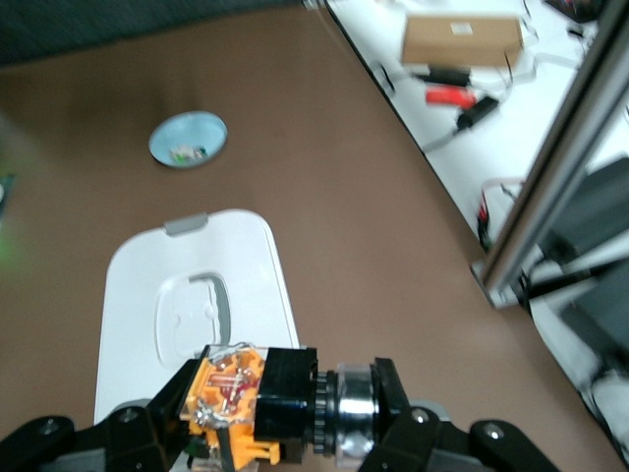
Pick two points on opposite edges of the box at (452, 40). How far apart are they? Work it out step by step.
Physical size ≈ 30.0 cm
Edge pixels: (404, 40), (522, 42)
Size in the image = √((522 - 404)² + (42 - 40)²) = 118 px
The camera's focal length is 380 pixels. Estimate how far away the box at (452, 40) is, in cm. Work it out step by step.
Depth = focal length × physical size / size in the image = 380 × 30.0 / 118 = 96.6 cm
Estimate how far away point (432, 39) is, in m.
1.016
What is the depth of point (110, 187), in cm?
85.9
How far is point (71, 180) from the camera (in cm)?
88.4
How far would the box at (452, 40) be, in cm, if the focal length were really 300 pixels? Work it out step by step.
Depth = focal length × physical size / size in the image = 300 × 30.0 / 118 = 76.3 cm
